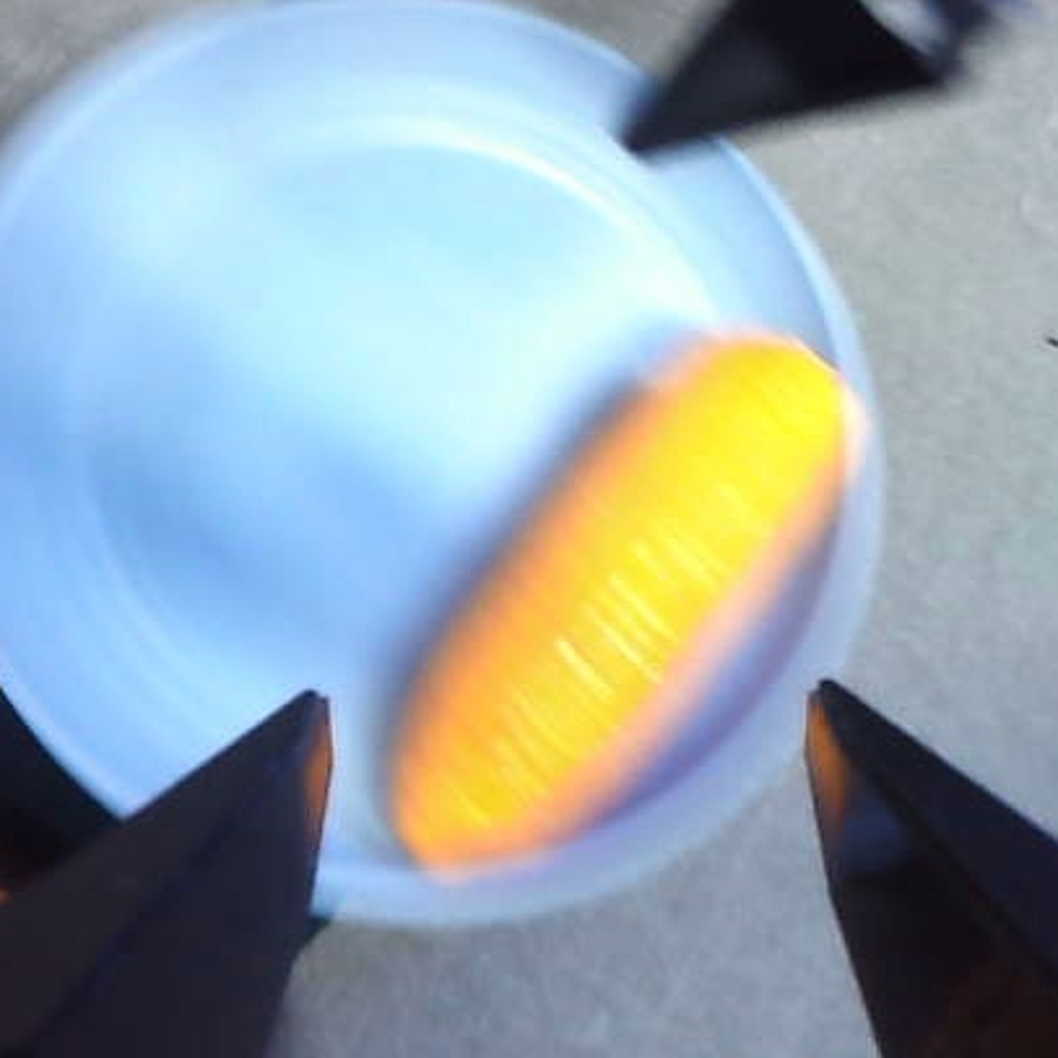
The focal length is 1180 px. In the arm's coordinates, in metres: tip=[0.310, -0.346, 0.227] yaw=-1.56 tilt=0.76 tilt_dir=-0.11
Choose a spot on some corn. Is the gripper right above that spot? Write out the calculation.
Corn: at (619, 593)
Going straight down, the gripper lands at: (511, 823)
Gap right in the image ≈ 0.024 m
Gap up in the image ≈ 0.047 m
Image right, in the arm's axes = (cos(yaw), sin(yaw)) = (cos(-1.56), sin(-1.56)) = (0.011, -1.000)
Image up, in the arm's axes = (-sin(yaw), cos(yaw)) = (1.000, 0.011)
Move = gap right × image right + gap up × image up = 0.024 × (0.011, -1.000) + 0.047 × (1.000, 0.011) = (0.047, -0.023) m
New position = tip + move = (0.310, -0.346) + (0.047, -0.023) = (0.357, -0.369) m
Distance to move = √(0.047² + (-0.023)²) = 0.052 m
Lined up (within 0.02 m)? 0.052 ≥ 0.02, so no
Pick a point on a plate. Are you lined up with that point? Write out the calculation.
Plate: at (245, 357)
Going straight down, the gripper lands at: (511, 823)
Gap right in the image ≈ -0.063 m
Gap up in the image ≈ 0.102 m
Image right, in the arm's axes = (cos(yaw), sin(yaw)) = (cos(-1.56), sin(-1.56)) = (0.011, -1.000)
Image up, in the arm's axes = (-sin(yaw), cos(yaw)) = (1.000, 0.011)
Move = gap right × image right + gap up × image up = -0.063 × (0.011, -1.000) + 0.102 × (1.000, 0.011) = (0.101, 0.064) m
New position = tip + move = (0.310, -0.346) + (0.101, 0.064) = (0.411, -0.282) m
Distance to move = √(0.101² + 0.064²) = 0.120 m
Lined up (within 0.02 m)? 0.120 ≥ 0.02, so no
